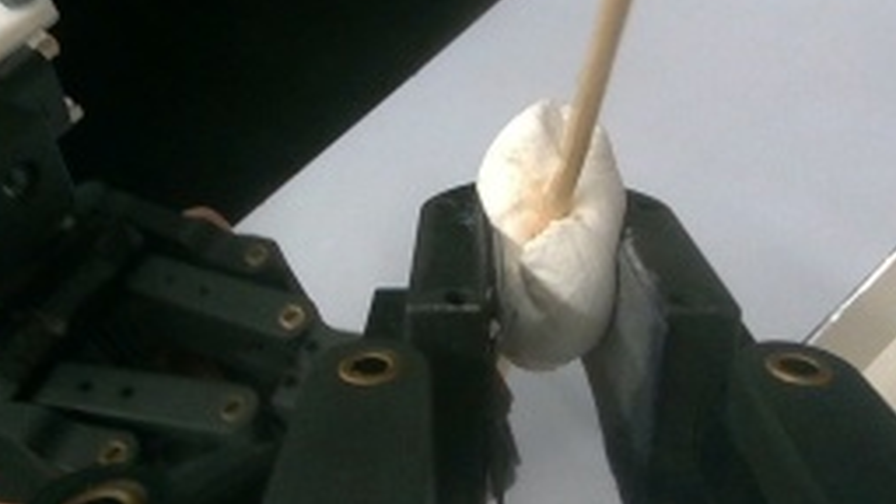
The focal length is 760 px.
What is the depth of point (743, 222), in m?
0.263
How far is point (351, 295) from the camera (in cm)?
36.2
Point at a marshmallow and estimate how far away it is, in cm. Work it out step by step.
Pixel: (554, 253)
Endpoints: (539, 102), (573, 359)
Size in pixels = sqrt((573 - 539)^2 + (359 - 102)^2) = 259 px
Actual size: about 3.4 cm
Distance from the camera = focal length * actual size / size in pixels = 760 * 3.4 / 259 = 10.0 cm
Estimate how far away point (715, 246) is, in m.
0.263
